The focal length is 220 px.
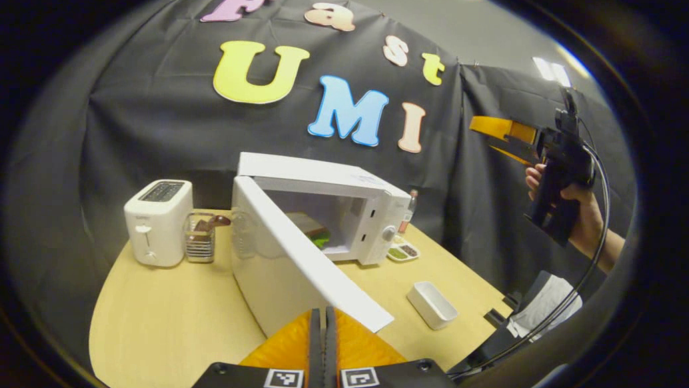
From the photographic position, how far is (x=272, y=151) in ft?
2.501

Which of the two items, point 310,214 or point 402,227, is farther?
point 402,227

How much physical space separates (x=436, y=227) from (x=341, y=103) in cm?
98.8

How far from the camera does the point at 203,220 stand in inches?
19.86

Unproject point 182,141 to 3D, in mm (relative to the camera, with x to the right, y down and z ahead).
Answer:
(-540, -224, 556)

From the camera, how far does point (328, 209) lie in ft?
2.323

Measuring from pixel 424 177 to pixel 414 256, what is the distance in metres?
0.644

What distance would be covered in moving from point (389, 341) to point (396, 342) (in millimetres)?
18

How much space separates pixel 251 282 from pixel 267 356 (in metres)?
0.263

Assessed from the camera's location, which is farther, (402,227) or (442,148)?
(442,148)

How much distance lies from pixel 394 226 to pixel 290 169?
1.132 feet

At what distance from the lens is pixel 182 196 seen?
42.1 cm

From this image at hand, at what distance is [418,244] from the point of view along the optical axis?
0.876m

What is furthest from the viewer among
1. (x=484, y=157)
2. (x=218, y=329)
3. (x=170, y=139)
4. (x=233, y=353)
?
(x=484, y=157)

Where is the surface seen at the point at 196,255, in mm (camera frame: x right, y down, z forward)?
(-375, 172, 427)

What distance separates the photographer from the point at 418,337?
0.379m

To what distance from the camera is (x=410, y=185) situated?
3.906ft

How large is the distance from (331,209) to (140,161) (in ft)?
2.366

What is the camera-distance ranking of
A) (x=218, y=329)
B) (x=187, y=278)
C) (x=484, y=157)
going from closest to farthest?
(x=218, y=329)
(x=187, y=278)
(x=484, y=157)

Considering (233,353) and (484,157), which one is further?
(484,157)

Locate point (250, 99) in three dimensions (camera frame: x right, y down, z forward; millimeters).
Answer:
(-325, -403, 656)

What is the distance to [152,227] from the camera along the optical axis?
0.315 metres

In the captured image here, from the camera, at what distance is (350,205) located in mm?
636
